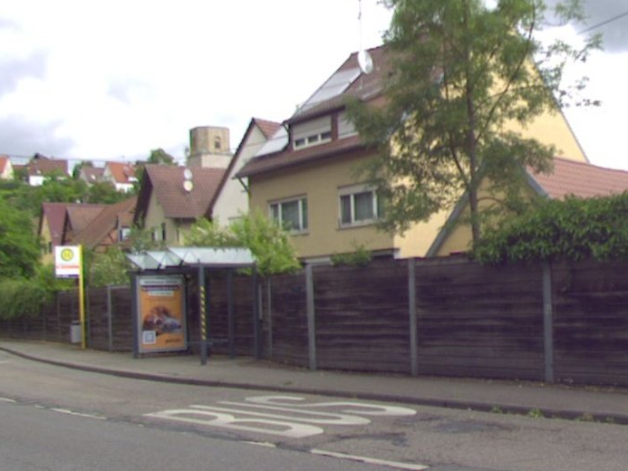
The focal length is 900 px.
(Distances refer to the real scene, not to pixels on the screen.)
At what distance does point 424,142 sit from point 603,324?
15.3 ft

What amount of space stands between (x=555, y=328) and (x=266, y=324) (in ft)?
30.9

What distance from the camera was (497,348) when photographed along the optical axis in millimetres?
14239

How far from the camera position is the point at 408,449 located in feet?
31.0

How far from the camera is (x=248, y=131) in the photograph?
5030 cm

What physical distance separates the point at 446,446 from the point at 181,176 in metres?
51.7

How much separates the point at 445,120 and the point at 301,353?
5944mm

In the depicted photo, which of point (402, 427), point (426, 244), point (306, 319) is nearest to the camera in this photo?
point (402, 427)

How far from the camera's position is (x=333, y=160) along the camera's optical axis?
33840mm

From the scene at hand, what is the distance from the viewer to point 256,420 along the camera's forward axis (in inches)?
490

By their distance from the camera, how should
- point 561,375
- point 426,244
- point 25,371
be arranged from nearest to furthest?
point 561,375, point 25,371, point 426,244

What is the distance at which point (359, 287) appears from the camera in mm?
17084

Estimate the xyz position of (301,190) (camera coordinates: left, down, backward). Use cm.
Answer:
(41, -165, -3555)

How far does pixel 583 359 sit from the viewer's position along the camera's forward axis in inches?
509

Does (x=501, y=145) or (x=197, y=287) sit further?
(x=197, y=287)

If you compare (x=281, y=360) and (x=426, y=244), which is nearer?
(x=281, y=360)

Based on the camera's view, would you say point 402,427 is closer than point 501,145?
Yes

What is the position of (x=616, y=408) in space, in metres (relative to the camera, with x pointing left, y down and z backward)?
(-3.71, 2.07, -10.63)

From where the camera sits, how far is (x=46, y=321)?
129 ft

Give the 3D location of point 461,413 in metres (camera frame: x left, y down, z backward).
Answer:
(-1.98, 2.31, -11.84)

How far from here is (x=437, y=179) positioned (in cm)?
1663

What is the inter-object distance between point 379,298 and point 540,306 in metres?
3.74

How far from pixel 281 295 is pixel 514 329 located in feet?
24.2
